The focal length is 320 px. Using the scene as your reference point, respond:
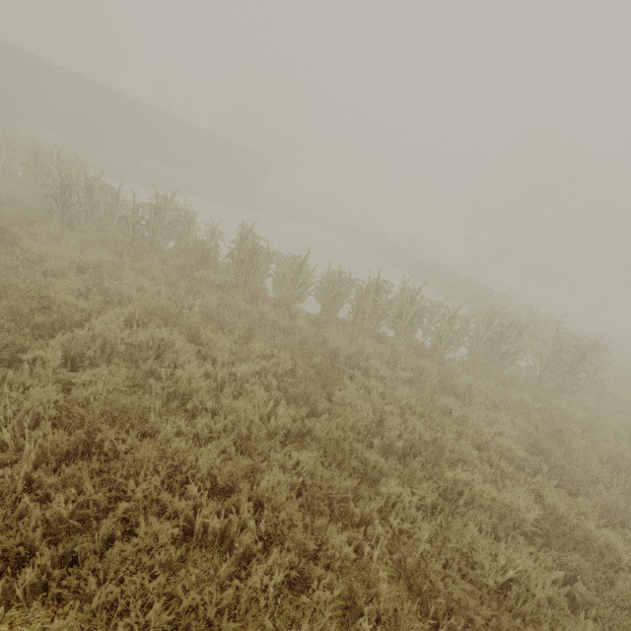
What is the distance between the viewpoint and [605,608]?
3.28 metres

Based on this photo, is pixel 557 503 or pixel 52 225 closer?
pixel 557 503

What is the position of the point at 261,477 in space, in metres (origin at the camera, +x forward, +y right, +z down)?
(3.48, -0.59, 1.79)

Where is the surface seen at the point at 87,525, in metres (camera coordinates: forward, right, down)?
(2.81, -2.04, 1.87)

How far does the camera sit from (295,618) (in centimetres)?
253

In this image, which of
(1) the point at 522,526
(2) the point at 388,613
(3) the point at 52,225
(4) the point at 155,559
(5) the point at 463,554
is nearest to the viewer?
(4) the point at 155,559

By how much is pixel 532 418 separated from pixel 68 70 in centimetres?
3014

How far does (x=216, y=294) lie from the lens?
7586 millimetres

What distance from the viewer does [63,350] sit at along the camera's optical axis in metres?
4.30

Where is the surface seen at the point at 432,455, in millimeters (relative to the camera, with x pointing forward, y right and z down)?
(4535, 1679, 2005)

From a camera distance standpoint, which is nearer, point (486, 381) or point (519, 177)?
point (486, 381)

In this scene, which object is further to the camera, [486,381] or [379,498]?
[486,381]

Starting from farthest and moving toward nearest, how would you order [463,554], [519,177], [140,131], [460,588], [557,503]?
[519,177]
[140,131]
[557,503]
[463,554]
[460,588]

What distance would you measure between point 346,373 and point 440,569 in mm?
3885

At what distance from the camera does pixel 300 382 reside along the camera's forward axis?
563 centimetres

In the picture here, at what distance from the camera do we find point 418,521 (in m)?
3.22

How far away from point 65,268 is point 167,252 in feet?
10.6

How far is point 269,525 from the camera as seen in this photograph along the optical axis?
3000 millimetres

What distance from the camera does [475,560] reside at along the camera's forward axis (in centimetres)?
321

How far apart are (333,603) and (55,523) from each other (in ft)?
7.95

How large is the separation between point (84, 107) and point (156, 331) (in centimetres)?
2524

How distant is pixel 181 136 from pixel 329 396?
29123mm

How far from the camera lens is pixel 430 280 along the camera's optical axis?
21.8m
